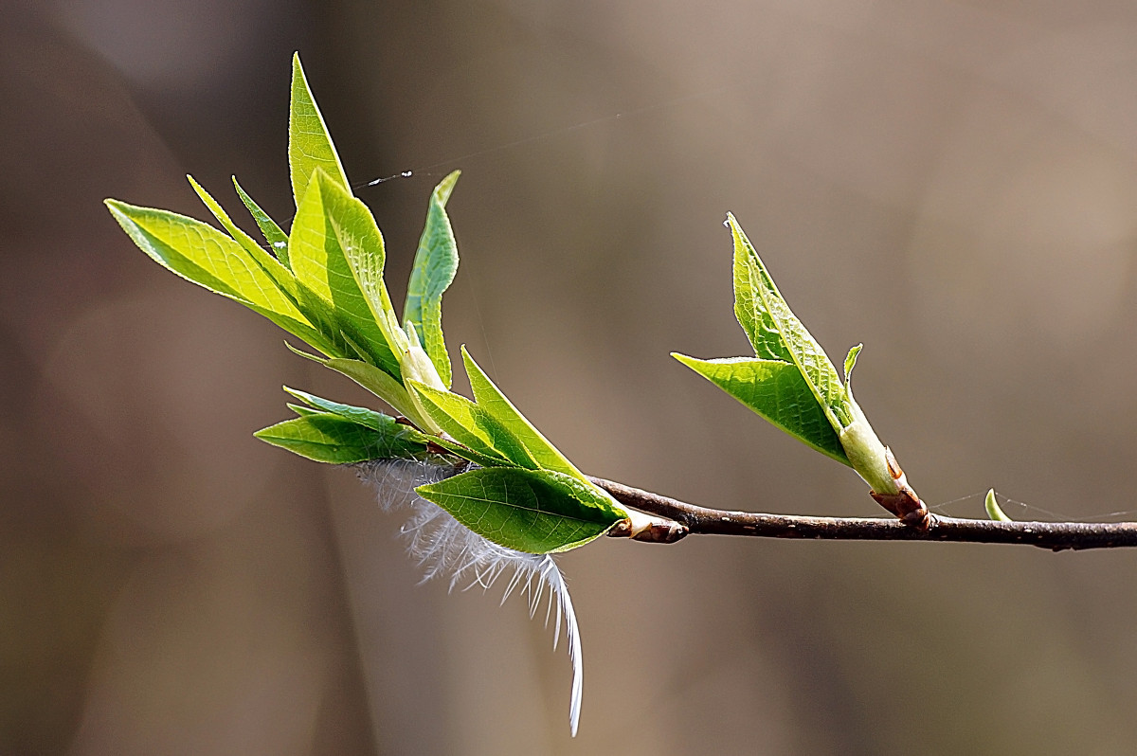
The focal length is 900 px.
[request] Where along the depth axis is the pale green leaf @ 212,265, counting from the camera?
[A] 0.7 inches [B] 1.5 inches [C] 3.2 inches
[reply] C
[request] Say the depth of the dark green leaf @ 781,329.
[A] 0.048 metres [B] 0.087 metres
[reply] B
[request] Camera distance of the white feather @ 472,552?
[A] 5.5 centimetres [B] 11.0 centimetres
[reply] B
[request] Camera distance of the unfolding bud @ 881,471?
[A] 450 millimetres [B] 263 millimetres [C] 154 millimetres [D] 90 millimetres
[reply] D
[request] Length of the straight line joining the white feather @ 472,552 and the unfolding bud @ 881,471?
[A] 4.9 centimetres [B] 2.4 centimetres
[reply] A
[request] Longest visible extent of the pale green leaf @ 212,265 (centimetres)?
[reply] 2.4 centimetres
